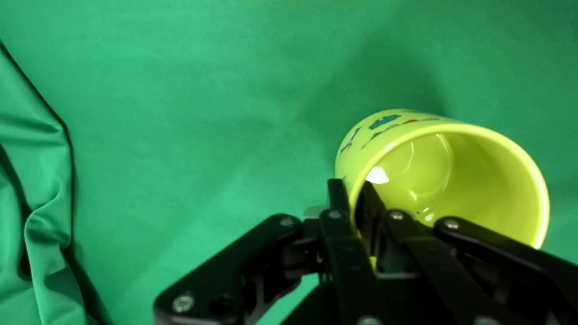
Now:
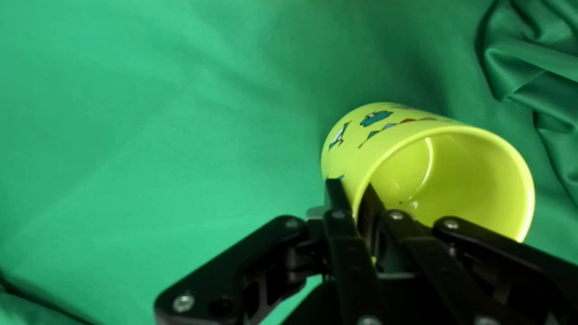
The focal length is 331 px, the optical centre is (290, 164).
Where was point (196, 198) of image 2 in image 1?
hidden
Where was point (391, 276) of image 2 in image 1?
on the gripper
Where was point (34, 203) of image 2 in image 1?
[145, 257]
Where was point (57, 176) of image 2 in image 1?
[166, 227]
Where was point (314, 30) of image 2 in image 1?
[408, 46]
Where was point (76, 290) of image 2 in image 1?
out of view
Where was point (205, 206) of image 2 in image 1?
hidden
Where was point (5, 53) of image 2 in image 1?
[115, 118]
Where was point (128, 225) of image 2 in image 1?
hidden
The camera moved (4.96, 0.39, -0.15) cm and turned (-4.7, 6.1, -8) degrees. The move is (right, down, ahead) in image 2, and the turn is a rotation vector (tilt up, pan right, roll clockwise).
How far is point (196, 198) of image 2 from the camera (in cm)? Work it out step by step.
In image 1: hidden, so can't triangulate
Depth ≈ 26.2 cm
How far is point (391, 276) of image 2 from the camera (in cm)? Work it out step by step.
In image 1: it moves with the camera, so can't triangulate
Depth ≈ 9.7 cm
